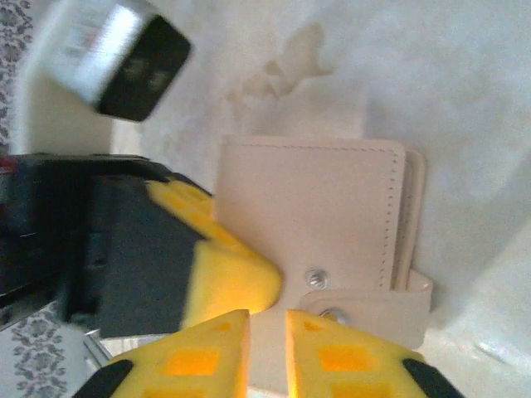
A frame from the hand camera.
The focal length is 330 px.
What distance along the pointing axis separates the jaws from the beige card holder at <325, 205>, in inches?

around 1.5 in

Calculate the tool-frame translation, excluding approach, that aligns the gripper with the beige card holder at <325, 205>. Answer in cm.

right by 2.1 cm; up by 2.0 cm

